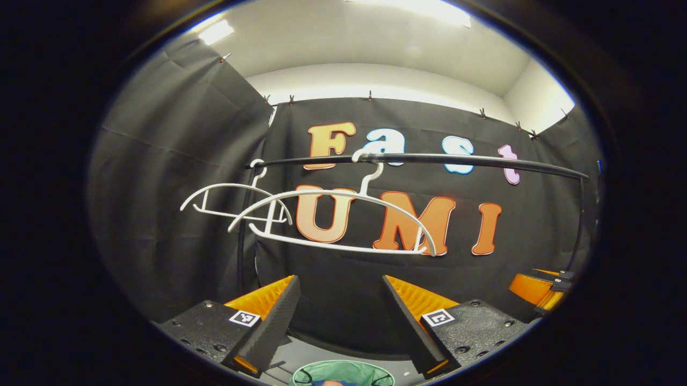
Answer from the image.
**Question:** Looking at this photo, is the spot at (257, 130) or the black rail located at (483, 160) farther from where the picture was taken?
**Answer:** The spot at (257, 130)

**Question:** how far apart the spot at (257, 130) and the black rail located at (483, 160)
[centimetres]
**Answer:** 114.4 cm

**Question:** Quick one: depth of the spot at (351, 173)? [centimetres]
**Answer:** 87.4 cm

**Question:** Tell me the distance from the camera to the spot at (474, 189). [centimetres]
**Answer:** 71.4 cm

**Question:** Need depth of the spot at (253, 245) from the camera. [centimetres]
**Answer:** 84.9 cm

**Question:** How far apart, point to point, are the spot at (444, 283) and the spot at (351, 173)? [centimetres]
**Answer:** 84.0 cm

